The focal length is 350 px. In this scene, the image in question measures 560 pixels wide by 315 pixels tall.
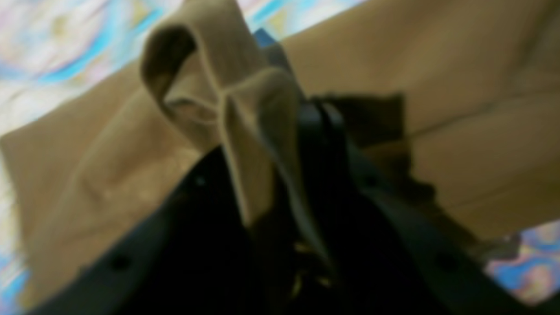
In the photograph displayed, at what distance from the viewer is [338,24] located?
15.0cm

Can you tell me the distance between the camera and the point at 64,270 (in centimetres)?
17.9

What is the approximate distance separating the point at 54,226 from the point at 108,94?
7.1cm

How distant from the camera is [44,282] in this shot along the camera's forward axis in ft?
0.616

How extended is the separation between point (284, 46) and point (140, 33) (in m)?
0.074

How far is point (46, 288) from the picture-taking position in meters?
0.189

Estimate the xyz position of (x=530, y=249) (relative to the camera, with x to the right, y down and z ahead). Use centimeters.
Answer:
(12.7, 4.7, 17.4)

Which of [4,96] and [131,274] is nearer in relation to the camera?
[131,274]

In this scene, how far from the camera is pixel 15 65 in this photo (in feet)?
0.606

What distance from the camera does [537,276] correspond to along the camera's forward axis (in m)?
0.177

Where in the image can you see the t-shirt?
[487, 75]

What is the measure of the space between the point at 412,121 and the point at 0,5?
0.690 feet

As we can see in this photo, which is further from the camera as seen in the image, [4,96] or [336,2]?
[4,96]

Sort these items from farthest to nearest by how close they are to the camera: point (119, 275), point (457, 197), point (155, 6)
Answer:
point (155, 6) > point (457, 197) > point (119, 275)

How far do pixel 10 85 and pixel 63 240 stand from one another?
3.40 inches

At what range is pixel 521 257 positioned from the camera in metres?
0.175

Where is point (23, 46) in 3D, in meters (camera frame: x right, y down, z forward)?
(-0.131, -0.057, 0.183)

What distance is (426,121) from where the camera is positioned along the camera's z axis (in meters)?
0.146
